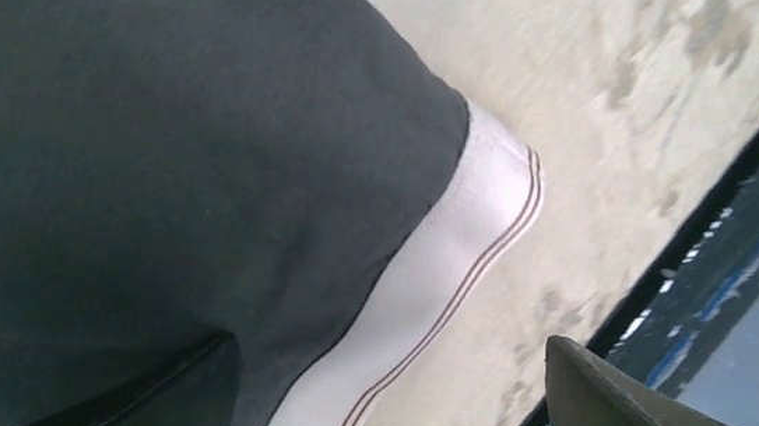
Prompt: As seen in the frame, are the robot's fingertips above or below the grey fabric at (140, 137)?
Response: Below

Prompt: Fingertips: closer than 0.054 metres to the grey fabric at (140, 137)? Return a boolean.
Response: False

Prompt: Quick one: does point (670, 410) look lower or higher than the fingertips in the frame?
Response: Lower

